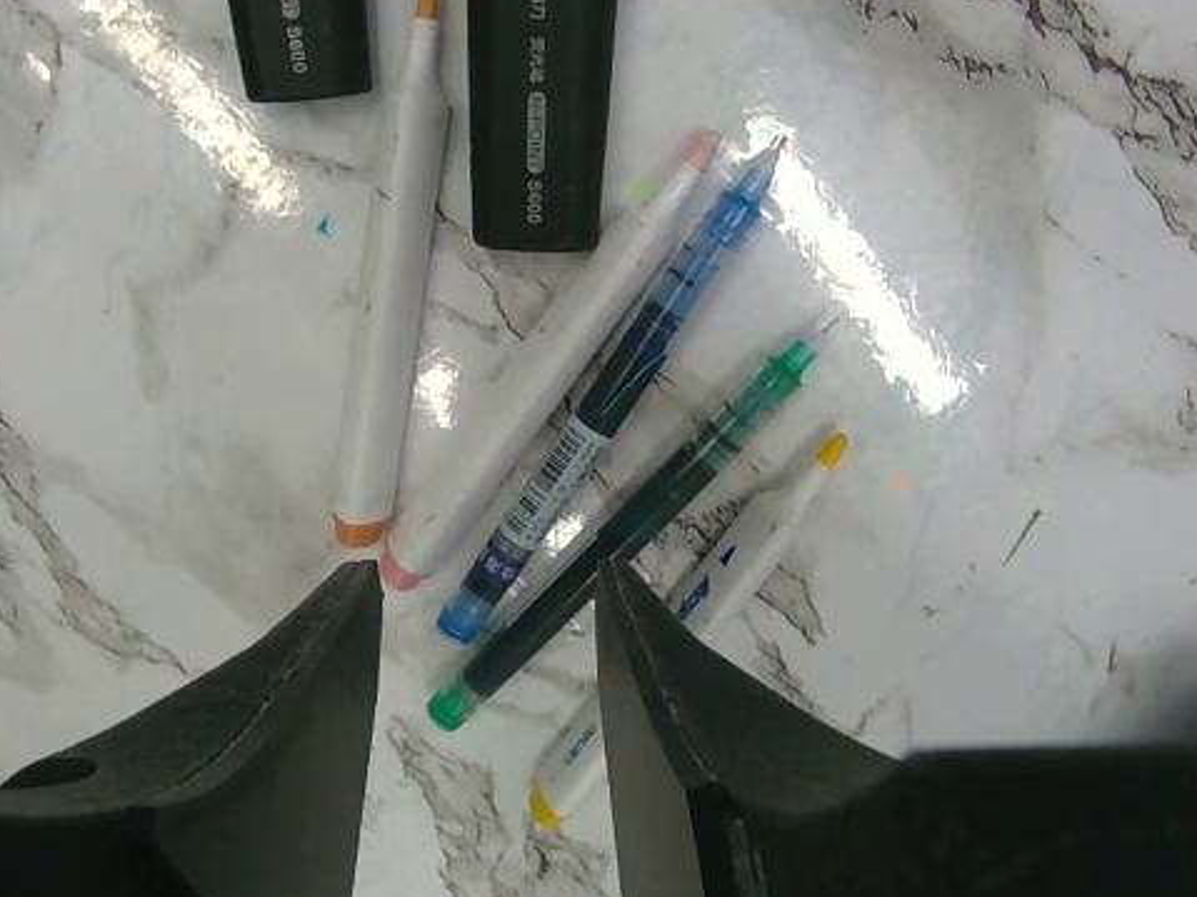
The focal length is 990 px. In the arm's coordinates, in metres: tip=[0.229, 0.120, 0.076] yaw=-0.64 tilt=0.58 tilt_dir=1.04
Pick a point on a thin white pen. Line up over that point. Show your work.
Thin white pen: pixel (383, 348)
Where the gripper would land: (516, 471)
Gap right in the image ≈ -0.026 m
Gap up in the image ≈ 0.026 m
Image right, in the arm's axes = (cos(yaw), sin(yaw)) = (cos(-0.64), sin(-0.64)) = (0.802, -0.597)
Image up, in the arm's axes = (-sin(yaw), cos(yaw)) = (0.597, 0.802)
Move = gap right · image right + gap up · image up = -0.026 · (0.802, -0.597) + 0.026 · (0.597, 0.802) = (-0.005, 0.036) m
Goal = tip + move = (0.229, 0.120) + (-0.005, 0.036) = (0.224, 0.156) m
Distance to move = √((-0.005)² + 0.036²) = 0.036 m
Already lined up (within 0.02 m)? 0.036 ≥ 0.02, so no
